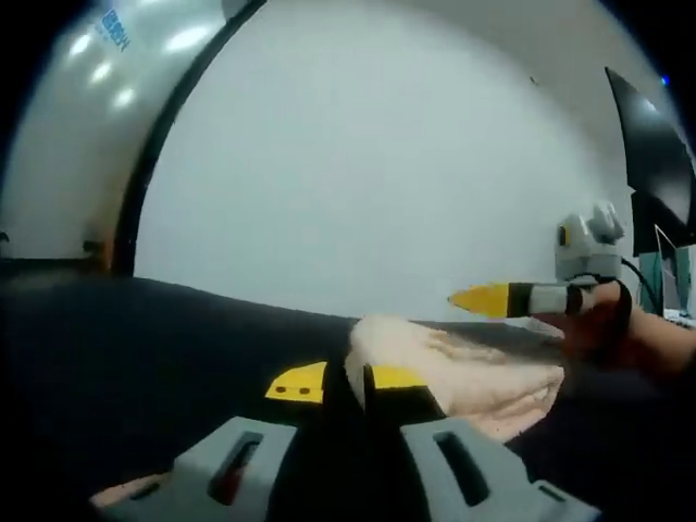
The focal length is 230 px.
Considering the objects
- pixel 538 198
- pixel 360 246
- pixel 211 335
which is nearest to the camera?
pixel 211 335

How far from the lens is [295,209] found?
548 millimetres

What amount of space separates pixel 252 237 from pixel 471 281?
0.648m

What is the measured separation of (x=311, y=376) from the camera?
0.307 feet

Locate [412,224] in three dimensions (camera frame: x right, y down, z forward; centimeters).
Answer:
(16.5, -10.3, 61.3)

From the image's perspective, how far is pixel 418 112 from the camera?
61.0 cm

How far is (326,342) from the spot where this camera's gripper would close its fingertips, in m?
0.238

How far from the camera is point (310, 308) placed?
563 mm

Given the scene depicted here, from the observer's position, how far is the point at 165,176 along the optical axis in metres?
0.463

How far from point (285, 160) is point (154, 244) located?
43.9 cm

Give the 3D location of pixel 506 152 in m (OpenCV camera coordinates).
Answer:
(0.609, -0.433, 0.687)

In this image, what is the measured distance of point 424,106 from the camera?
61.5 cm

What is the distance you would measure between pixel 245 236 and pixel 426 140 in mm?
593

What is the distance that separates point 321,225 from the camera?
563 mm

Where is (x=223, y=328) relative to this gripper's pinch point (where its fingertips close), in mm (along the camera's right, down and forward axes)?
(-192, 50, 173)

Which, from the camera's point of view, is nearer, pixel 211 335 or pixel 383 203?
pixel 211 335

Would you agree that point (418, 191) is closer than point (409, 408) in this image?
No

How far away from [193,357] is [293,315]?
0.288 metres

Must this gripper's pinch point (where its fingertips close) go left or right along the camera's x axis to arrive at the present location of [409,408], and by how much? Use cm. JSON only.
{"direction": "right", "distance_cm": 2.3}

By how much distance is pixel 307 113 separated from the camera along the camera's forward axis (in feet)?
1.782

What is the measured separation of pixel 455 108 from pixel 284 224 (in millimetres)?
721

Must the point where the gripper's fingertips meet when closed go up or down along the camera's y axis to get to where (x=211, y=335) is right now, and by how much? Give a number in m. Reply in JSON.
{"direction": "down", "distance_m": 0.049}

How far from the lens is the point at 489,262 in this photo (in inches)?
26.65

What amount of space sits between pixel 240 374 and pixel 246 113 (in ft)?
2.142

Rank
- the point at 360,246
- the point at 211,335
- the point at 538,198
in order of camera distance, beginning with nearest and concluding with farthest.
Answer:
1. the point at 211,335
2. the point at 360,246
3. the point at 538,198

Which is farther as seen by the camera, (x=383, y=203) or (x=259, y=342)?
(x=383, y=203)

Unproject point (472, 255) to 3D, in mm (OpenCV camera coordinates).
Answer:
(379, -22, 660)
